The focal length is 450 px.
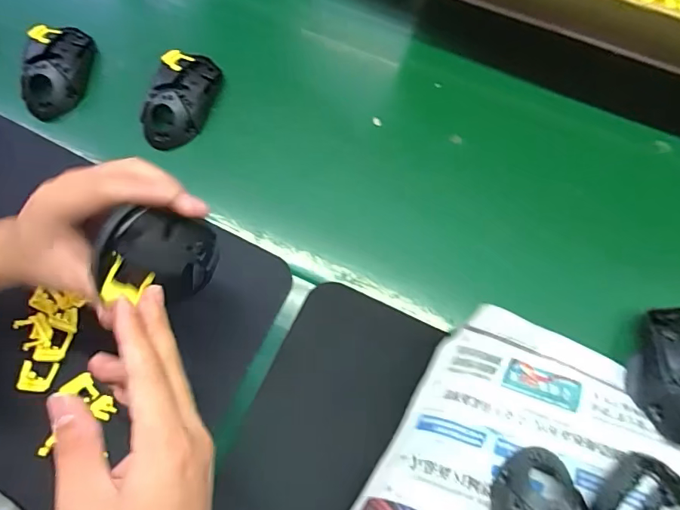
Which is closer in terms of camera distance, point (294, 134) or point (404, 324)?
point (404, 324)

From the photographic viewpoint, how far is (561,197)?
1.625 feet

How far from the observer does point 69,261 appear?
0.27 metres

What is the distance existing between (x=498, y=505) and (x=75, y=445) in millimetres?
319

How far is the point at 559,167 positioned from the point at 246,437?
416 millimetres

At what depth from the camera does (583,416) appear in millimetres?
390

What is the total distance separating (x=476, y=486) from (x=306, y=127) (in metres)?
0.39

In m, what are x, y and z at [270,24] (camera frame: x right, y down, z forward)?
(-0.083, -0.272, 0.528)

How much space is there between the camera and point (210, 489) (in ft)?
0.77

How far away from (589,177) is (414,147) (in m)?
0.18

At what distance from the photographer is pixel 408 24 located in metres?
0.55

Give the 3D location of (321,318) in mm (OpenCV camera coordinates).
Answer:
(-18, 58, 412)

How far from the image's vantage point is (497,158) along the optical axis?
0.49 m

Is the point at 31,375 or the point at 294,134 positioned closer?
the point at 31,375

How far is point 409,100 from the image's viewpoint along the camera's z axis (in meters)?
0.51

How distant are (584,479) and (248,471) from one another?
0.28 meters

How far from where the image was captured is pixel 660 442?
1.266 feet

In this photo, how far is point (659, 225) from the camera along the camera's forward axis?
49.0cm

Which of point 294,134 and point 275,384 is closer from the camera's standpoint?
point 275,384

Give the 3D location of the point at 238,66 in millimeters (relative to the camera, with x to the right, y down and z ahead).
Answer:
(-121, -223, 529)

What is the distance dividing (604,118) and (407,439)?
399 millimetres
